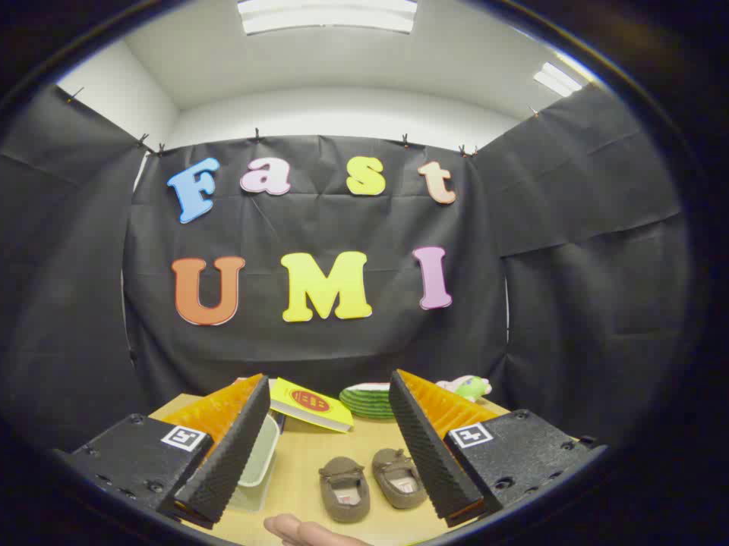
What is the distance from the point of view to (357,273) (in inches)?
37.69

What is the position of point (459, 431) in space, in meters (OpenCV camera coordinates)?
(0.039, 0.067, 0.067)

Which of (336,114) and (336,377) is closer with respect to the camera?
(336,377)

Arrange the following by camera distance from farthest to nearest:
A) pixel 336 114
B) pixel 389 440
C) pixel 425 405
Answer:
pixel 336 114, pixel 389 440, pixel 425 405

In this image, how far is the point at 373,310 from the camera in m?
0.936

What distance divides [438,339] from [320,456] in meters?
0.701

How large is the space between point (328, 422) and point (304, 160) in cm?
120.6

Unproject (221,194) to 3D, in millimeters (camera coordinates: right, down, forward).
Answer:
(-628, -415, 910)

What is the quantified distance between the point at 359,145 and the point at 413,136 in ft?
1.335

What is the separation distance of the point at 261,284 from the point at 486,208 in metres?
1.147

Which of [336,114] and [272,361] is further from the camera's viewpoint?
[336,114]

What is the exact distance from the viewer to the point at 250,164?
963 millimetres

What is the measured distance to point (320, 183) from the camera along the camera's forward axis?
1016 mm

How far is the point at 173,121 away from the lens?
0.963 meters

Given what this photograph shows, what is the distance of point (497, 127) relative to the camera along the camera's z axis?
4.661 feet

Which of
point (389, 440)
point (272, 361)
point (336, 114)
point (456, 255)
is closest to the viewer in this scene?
point (389, 440)

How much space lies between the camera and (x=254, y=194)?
94.4 centimetres

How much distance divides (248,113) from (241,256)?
1.173 meters

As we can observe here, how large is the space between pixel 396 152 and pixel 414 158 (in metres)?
0.104

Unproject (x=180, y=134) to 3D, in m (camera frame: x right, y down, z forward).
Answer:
(-1.150, -1.080, 0.989)

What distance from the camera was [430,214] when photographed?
107.5cm

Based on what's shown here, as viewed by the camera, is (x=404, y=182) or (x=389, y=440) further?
(x=404, y=182)

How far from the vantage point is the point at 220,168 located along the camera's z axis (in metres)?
0.930
